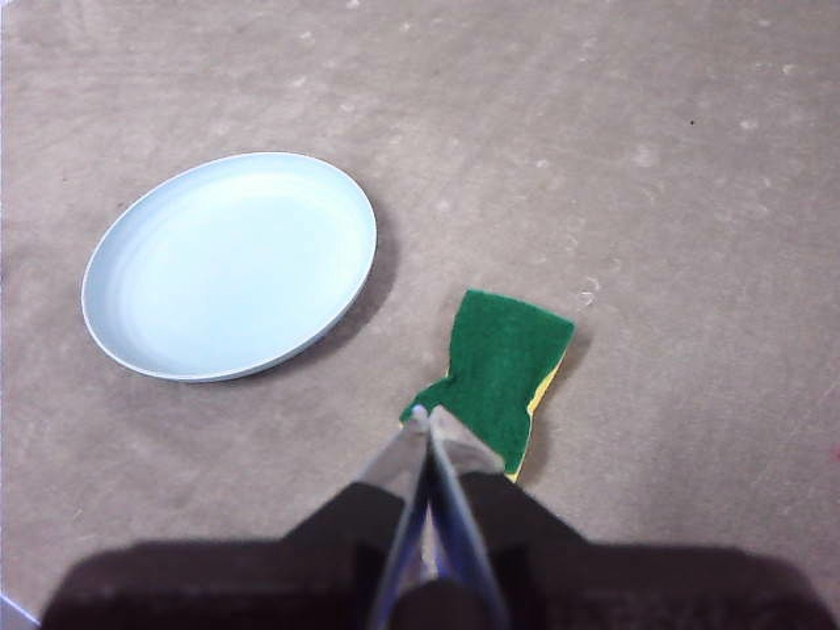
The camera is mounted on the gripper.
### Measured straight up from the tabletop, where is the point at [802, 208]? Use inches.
0.0 in

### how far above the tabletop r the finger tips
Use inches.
7.7 in

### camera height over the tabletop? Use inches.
12.3 in

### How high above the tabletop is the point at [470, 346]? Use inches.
1.2 in

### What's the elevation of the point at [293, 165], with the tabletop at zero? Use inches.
0.8 in

